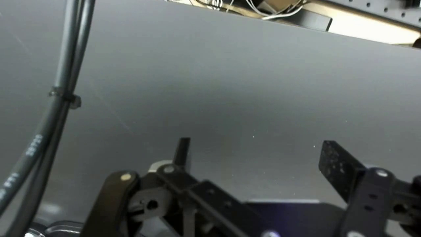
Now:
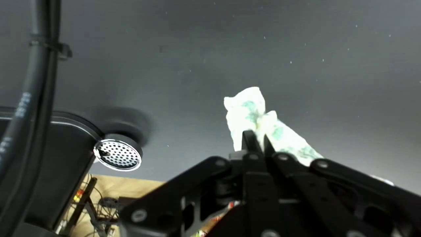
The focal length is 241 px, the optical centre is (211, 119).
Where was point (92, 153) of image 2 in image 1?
out of view
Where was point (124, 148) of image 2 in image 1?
out of view
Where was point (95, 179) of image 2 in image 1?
out of view
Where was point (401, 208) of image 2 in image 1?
on the gripper
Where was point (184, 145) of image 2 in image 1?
out of view
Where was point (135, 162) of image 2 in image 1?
out of view
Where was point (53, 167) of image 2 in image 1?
out of view
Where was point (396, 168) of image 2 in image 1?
out of view
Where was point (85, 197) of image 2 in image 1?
out of view
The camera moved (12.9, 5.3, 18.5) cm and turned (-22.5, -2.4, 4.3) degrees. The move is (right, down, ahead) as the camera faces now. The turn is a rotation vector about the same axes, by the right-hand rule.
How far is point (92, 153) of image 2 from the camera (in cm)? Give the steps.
In image 1: out of view, so can't triangulate
Depth ≈ 46.8 cm
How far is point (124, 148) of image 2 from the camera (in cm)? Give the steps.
In image 1: out of view, so can't triangulate
Depth ≈ 46.1 cm
